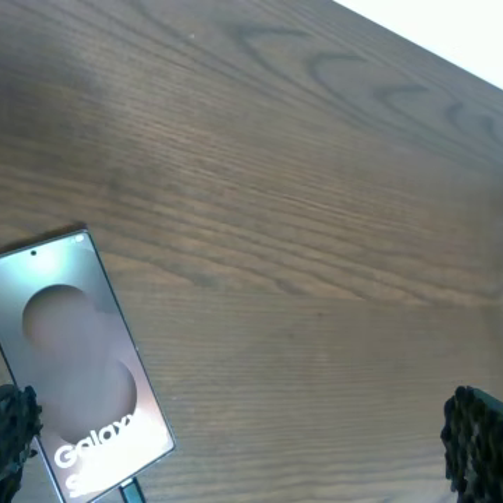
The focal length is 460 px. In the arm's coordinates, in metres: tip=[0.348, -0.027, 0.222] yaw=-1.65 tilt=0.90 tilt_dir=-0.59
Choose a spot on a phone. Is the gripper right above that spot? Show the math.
Phone: pixel (41, 284)
Spot straight below the gripper: (48, 397)
Gap right in the image ≈ -0.013 m
Gap up in the image ≈ 0.068 m
Image right, in the arm's axes = (cos(yaw), sin(yaw)) = (cos(-1.65), sin(-1.65)) = (-0.079, -0.997)
Image up, in the arm's axes = (-sin(yaw), cos(yaw)) = (0.997, -0.079)
Move = gap right × image right + gap up × image up = -0.013 × (-0.079, -0.997) + 0.068 × (0.997, -0.079) = (0.069, 0.008) m
Target = tip + move = (0.348, -0.027) + (0.069, 0.008) = (0.417, -0.019) m
Length of the move = √(0.069² + 0.008²) = 0.069 m
Lined up (within 0.02 m)? 0.069 ≥ 0.02, so no
